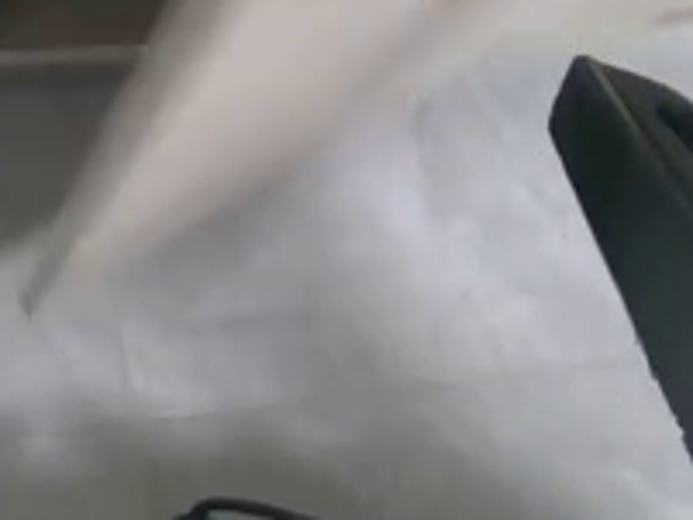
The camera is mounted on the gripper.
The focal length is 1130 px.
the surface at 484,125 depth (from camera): 1000 mm
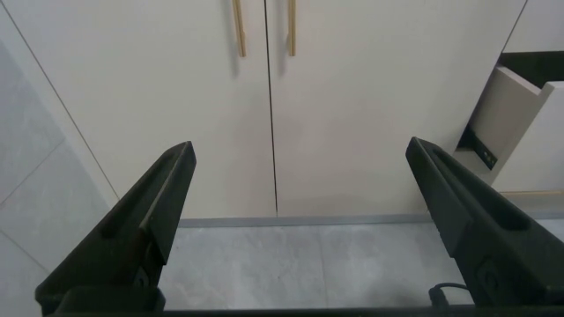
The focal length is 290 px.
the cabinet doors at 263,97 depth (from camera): 522 mm
